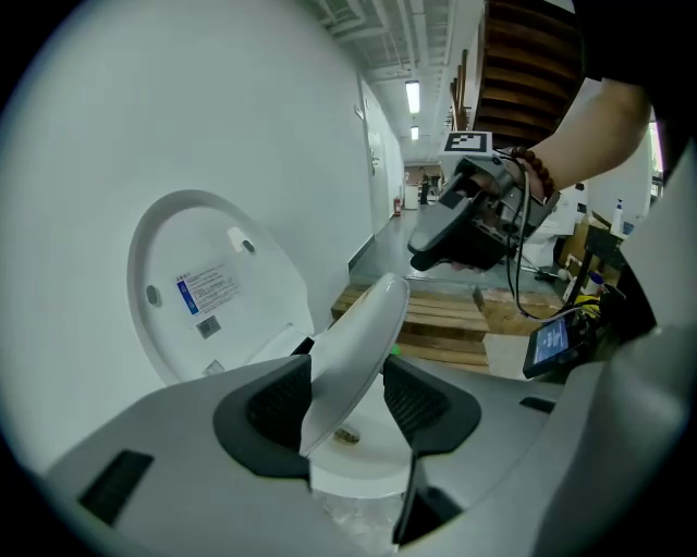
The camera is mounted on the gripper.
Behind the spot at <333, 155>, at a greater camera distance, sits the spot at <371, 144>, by 623 millimeters.
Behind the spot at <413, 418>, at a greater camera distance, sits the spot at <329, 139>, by 787 millimeters.
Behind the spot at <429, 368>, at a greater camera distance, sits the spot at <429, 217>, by 82 millimeters.
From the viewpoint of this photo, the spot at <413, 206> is 3563 millimeters away.
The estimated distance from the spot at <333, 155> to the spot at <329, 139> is 101 millimeters.
